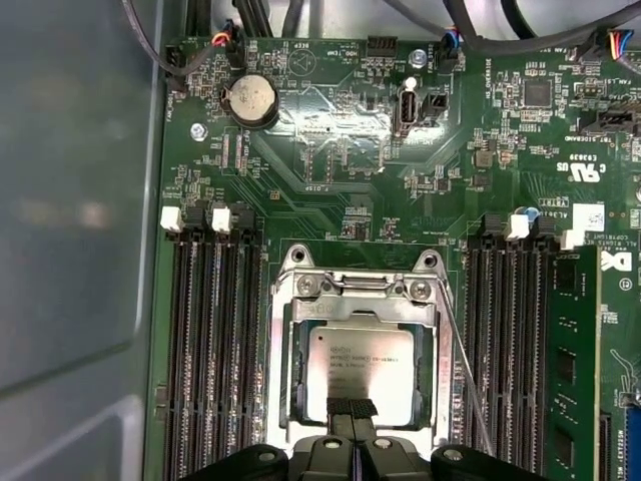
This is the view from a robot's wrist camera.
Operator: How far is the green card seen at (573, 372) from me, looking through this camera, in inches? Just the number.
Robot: 5.6
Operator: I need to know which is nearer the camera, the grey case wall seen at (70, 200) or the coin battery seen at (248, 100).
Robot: grey case wall
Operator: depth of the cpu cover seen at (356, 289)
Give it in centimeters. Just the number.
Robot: 16.2
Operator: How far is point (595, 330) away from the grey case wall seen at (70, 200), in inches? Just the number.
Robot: 6.9
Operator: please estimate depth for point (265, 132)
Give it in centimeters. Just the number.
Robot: 17.3
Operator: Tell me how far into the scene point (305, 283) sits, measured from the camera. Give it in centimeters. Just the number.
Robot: 16.4
